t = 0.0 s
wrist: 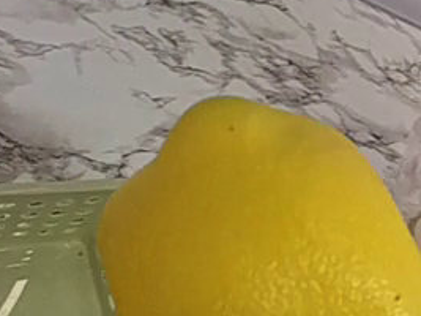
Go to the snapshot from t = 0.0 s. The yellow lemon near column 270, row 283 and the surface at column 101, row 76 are 12.8 inches apart.
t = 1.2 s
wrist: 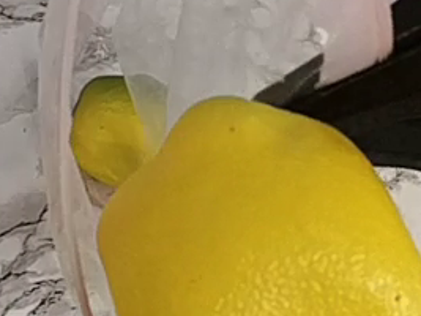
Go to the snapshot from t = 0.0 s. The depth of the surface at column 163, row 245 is 3.2 inches.
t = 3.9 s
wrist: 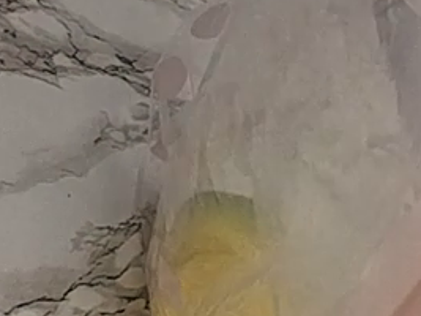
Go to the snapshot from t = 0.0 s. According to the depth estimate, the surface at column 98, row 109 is 14.5 inches from the camera.
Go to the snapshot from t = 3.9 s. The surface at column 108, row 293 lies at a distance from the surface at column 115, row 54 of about 6.4 inches.
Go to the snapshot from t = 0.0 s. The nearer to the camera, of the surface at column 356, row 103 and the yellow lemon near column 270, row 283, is the yellow lemon near column 270, row 283.
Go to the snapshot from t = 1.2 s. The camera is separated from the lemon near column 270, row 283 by 2.9 inches.
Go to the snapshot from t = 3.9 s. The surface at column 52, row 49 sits 12.9 inches from the camera.
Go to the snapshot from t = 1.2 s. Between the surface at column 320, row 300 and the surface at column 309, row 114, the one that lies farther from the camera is the surface at column 309, row 114.
